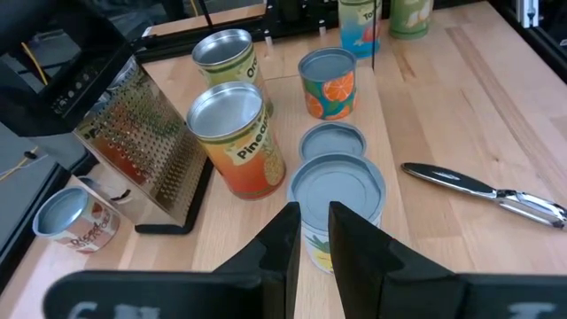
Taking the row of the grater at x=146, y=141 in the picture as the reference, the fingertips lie below it.
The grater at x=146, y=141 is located 10 in from the end effector's fingertips.
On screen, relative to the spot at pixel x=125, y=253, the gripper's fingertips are higher.
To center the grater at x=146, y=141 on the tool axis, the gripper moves 6 in left and 1 in down.
